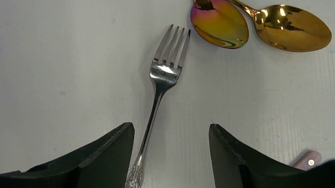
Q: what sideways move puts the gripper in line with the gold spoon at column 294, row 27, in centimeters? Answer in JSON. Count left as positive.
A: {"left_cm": -10.7}
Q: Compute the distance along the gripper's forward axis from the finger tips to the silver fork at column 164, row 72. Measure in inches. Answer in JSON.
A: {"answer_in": 2.5}
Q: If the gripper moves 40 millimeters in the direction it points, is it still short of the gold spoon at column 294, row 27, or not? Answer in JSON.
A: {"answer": true}
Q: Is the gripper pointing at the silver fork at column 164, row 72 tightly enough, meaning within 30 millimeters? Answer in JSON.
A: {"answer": true}
